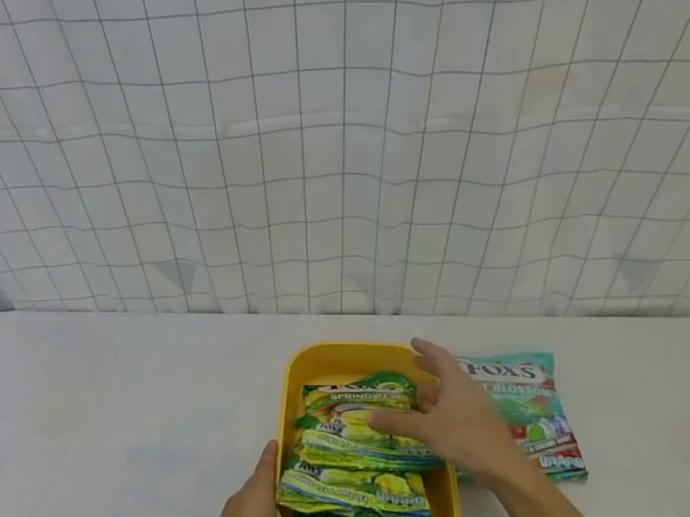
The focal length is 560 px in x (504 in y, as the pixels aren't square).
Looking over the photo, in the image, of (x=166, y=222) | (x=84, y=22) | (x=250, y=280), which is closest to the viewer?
(x=84, y=22)

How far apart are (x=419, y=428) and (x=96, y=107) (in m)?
0.45

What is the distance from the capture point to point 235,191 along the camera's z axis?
24.25 inches

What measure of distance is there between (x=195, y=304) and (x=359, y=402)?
11.15 inches

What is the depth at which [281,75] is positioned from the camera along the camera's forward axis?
540 mm

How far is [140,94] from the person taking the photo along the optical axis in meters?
0.53

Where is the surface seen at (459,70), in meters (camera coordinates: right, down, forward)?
(0.103, -0.190, 0.530)

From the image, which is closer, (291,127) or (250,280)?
(291,127)

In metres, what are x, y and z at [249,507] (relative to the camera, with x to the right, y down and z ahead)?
(-0.078, 0.224, 0.444)

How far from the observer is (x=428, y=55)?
52.2 cm

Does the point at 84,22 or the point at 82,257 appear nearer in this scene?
the point at 84,22

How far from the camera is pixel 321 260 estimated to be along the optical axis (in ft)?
2.31

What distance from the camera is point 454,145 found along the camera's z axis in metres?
0.58

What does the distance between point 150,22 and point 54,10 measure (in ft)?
0.29

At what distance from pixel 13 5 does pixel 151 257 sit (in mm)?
333

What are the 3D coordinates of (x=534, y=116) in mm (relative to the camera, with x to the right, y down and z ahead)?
(181, -152, 571)

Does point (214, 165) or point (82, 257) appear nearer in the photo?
point (214, 165)

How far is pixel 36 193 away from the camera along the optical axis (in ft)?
2.00

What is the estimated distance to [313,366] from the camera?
0.64m

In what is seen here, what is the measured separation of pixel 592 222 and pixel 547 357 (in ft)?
0.59

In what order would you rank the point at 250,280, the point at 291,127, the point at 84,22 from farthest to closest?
1. the point at 250,280
2. the point at 291,127
3. the point at 84,22

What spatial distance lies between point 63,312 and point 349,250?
40.7 cm

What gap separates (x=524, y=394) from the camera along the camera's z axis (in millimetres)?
623
